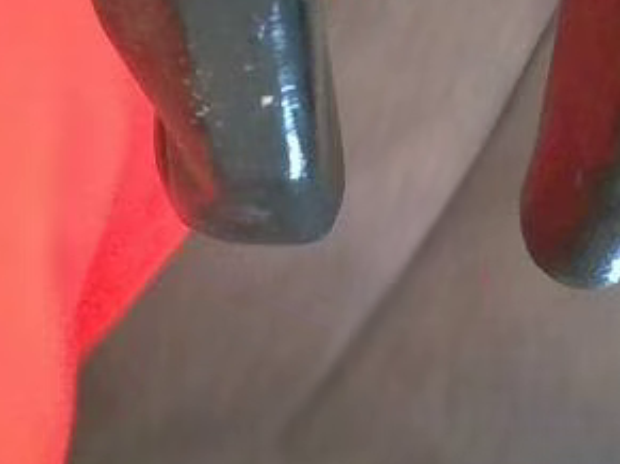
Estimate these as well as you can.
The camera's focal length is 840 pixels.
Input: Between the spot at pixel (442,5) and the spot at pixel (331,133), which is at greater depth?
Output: The spot at pixel (442,5)
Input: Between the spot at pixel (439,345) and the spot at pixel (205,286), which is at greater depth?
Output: The spot at pixel (439,345)
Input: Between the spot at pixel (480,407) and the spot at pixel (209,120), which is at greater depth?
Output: The spot at pixel (480,407)
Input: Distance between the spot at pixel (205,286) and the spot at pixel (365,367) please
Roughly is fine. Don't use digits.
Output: One hundred thirty-four millimetres
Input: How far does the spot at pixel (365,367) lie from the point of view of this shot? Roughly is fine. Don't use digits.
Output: Five hundred twenty-eight millimetres
